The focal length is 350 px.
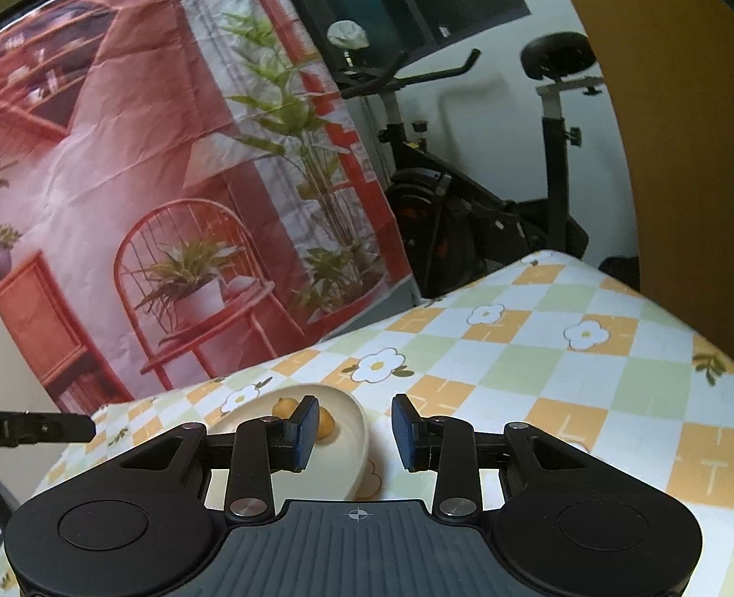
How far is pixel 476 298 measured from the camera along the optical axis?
39.6cm

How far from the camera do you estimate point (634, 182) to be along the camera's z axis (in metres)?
0.443

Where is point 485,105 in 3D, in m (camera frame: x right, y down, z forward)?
(0.430, -0.701, 1.104)

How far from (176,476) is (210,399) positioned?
1.370 ft

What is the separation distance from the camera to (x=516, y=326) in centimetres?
31.3

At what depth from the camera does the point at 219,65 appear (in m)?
0.835

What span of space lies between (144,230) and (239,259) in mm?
283

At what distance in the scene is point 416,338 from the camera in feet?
1.216

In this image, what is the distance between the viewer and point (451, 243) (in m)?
1.233

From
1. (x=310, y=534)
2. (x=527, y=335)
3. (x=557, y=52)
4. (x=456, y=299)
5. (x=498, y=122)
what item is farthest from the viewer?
(x=498, y=122)

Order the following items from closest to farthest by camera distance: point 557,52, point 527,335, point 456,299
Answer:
point 527,335 → point 456,299 → point 557,52

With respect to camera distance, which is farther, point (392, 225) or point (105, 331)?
point (392, 225)

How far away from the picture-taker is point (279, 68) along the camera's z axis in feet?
3.107

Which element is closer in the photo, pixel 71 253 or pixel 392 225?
pixel 71 253

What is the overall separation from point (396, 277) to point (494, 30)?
0.977m

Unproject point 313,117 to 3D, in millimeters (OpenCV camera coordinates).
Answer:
(-166, -587, 1038)

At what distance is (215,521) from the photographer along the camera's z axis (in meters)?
0.050

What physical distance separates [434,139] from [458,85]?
0.276 metres

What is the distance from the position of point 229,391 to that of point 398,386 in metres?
0.247

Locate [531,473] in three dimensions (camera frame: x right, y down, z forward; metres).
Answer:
(0.034, 0.035, 0.062)

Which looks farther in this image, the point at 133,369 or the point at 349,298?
the point at 349,298

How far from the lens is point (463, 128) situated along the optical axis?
123.6 cm

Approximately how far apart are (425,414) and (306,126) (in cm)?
102.3
